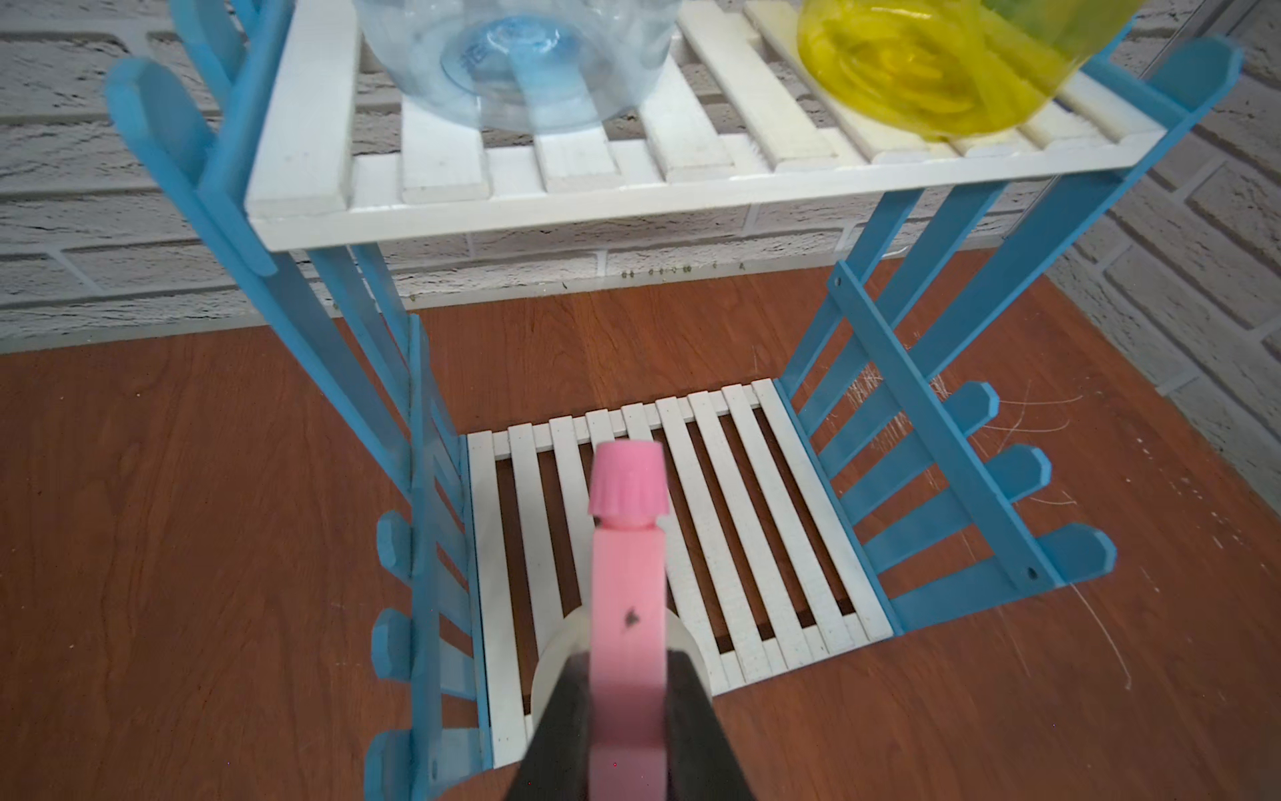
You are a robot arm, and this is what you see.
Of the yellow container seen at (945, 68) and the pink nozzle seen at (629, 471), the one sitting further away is the yellow container.
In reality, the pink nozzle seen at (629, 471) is 1.4 cm wide.
